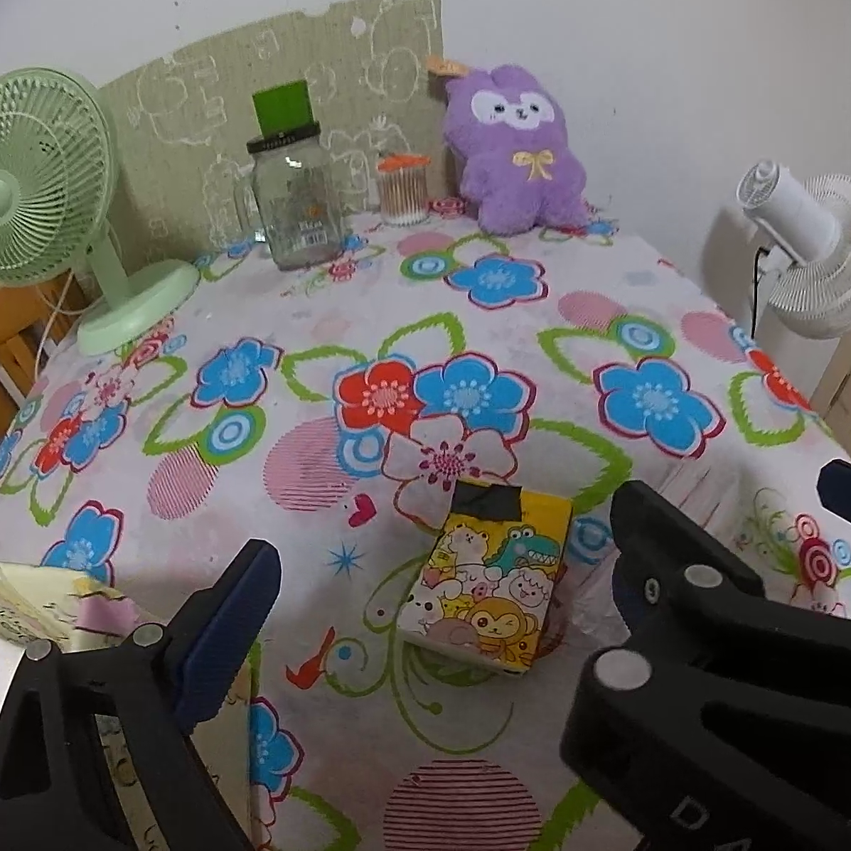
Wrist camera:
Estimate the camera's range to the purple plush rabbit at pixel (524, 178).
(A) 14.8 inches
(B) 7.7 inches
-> A
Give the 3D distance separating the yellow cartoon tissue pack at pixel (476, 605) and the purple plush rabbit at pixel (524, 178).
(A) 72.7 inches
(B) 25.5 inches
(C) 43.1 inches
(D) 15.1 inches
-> D
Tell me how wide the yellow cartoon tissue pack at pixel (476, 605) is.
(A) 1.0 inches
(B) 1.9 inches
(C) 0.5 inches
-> B
